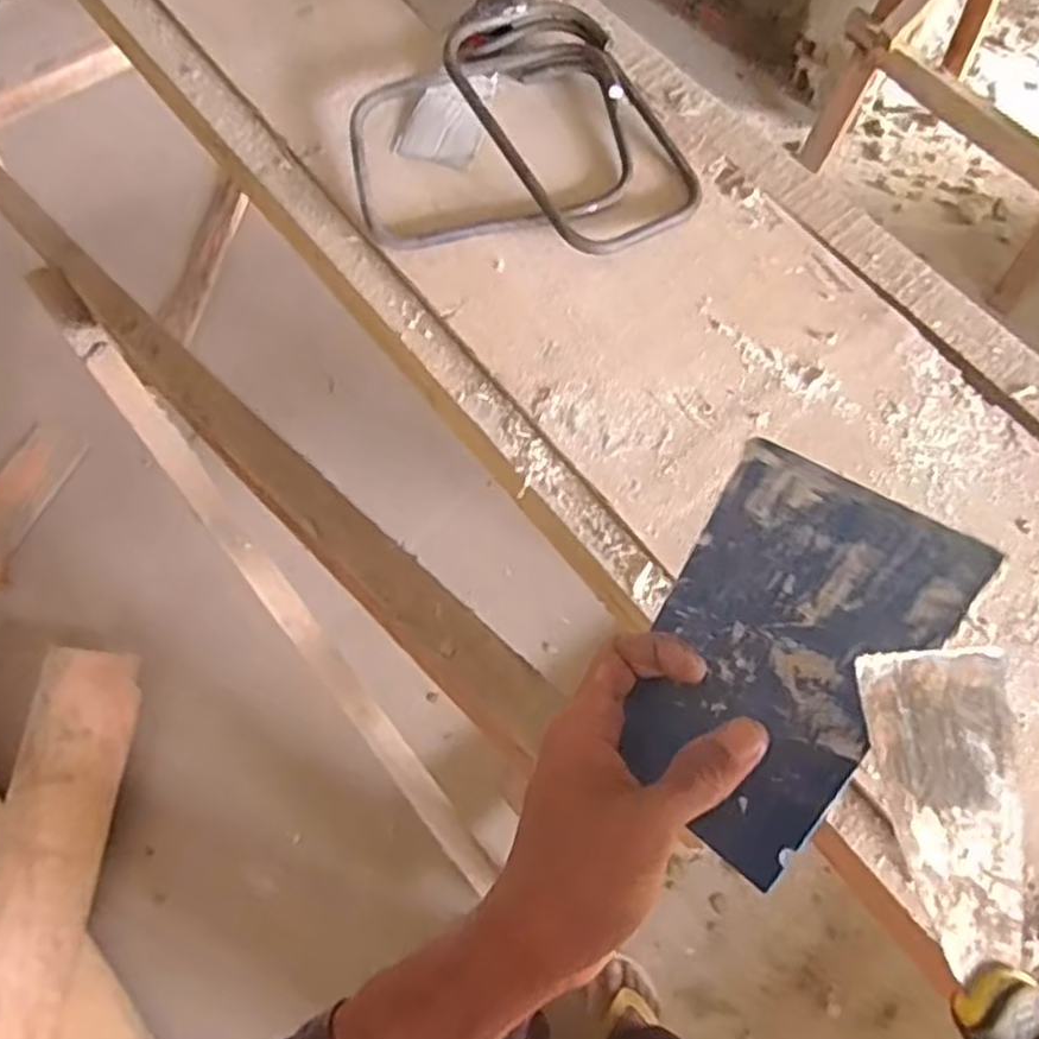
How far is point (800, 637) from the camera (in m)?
0.319
